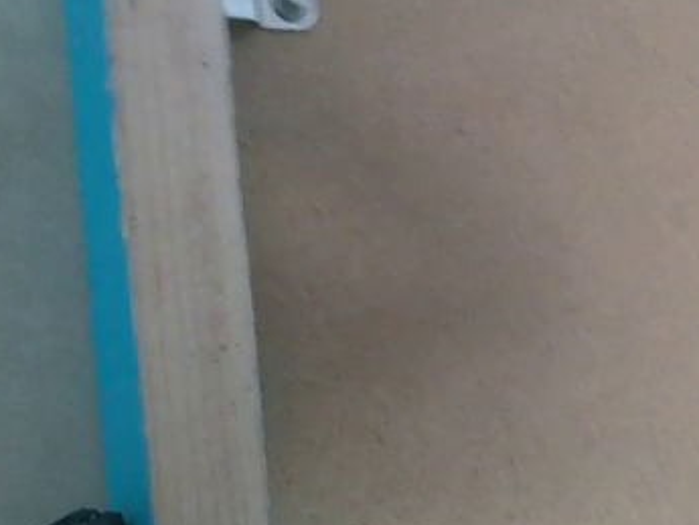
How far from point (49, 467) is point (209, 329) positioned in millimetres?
26

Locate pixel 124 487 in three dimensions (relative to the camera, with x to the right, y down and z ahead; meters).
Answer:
(-0.028, 0.028, 0.101)

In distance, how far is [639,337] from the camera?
15.5 cm

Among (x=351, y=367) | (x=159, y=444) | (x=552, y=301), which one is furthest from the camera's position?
(x=552, y=301)

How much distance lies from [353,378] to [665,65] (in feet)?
0.326

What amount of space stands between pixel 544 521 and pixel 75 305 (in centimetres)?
8.9

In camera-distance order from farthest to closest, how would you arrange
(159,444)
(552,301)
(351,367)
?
(552,301) → (351,367) → (159,444)

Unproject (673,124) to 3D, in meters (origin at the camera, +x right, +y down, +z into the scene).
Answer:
(0.070, -0.030, 0.165)

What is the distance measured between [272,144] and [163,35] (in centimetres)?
2.4

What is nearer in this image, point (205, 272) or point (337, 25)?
point (205, 272)

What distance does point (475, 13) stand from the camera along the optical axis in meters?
0.140

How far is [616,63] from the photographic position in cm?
15.7

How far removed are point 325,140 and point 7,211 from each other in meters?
0.046

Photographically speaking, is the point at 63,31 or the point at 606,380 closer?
the point at 63,31

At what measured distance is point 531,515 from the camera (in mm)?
139

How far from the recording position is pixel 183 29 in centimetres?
10.6

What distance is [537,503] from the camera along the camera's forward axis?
0.458ft

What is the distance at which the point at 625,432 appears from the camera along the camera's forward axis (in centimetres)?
15.2

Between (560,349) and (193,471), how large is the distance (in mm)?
74

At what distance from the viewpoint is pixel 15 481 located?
0.100 meters

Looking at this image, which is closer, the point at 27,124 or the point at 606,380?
the point at 27,124

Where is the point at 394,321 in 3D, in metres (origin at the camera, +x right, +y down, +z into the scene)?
(0.007, 0.010, 0.128)

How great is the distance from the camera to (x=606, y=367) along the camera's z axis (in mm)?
150
